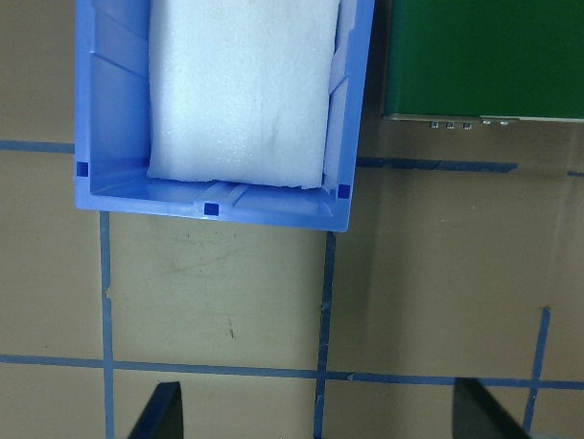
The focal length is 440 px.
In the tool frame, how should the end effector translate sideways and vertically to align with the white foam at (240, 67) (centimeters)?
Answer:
5.0 left, then 17.8 up
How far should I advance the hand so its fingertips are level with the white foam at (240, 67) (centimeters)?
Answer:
26.4
